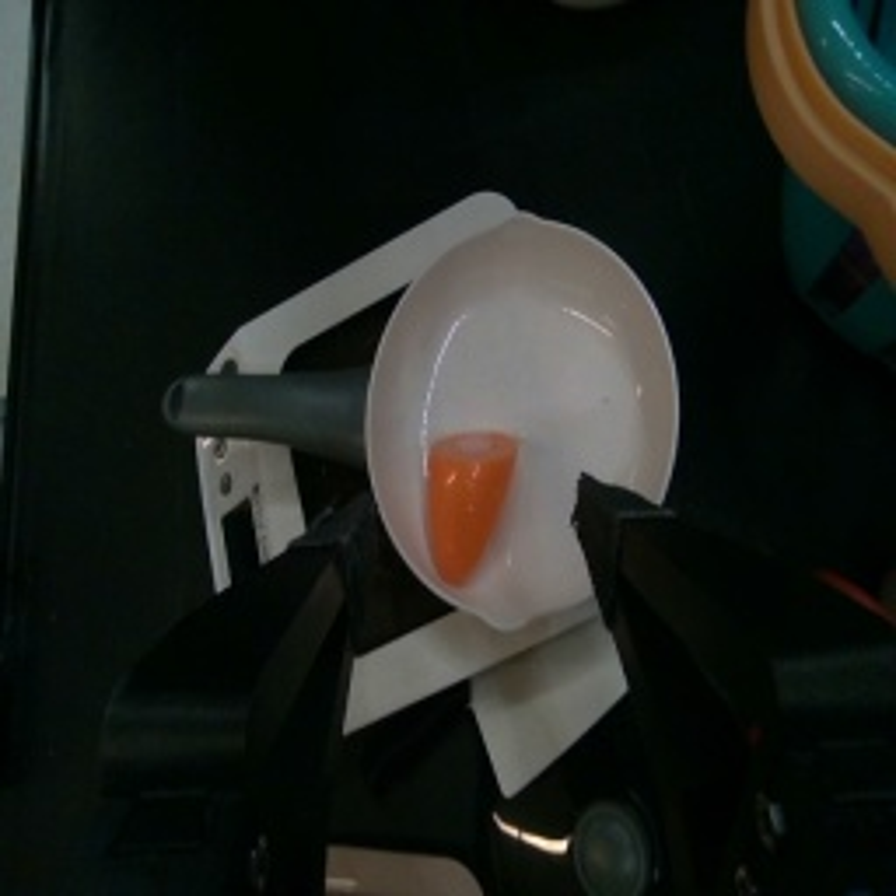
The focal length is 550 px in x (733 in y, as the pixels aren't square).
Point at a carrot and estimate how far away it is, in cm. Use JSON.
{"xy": [467, 474], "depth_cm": 20.0}
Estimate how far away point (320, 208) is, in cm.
29.7
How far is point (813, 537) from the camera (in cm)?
21.6
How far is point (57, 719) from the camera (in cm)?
28.7
